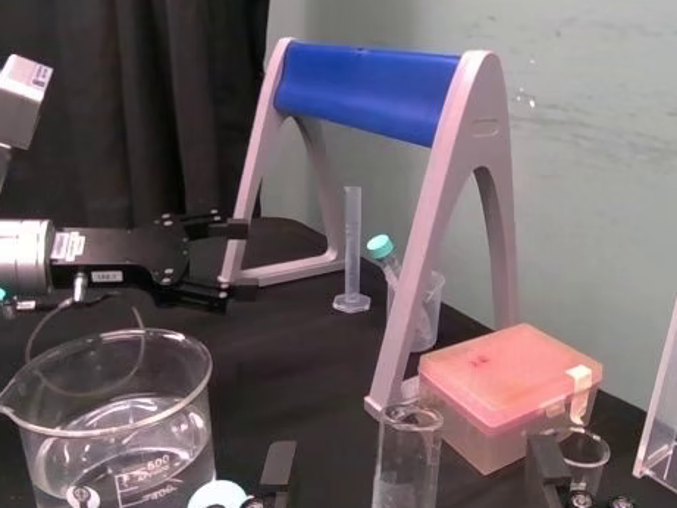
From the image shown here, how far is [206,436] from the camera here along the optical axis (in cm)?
30.1

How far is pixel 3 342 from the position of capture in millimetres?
559

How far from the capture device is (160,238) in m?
0.464

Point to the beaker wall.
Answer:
[96,473]

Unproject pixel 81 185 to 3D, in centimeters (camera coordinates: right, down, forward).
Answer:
(-51.7, -13.8, 120.0)

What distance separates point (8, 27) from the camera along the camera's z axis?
1.097m

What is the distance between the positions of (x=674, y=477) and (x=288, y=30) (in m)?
1.269

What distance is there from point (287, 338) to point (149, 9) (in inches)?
28.53

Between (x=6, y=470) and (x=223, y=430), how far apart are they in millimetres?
143

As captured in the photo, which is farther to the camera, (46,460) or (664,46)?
(664,46)

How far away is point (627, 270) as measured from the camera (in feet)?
2.395

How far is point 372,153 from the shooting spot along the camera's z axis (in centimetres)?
118.5

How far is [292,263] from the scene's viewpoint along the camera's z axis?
70.9 cm

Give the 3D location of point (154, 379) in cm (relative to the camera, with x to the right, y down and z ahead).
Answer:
(-10.4, 7.2, 33.7)

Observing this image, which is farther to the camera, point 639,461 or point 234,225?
point 234,225

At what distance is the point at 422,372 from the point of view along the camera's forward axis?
43.5 cm

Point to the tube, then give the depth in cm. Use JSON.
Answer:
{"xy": [406, 488], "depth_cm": 16.4}

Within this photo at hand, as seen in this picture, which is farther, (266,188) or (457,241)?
(266,188)

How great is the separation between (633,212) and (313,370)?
467 mm
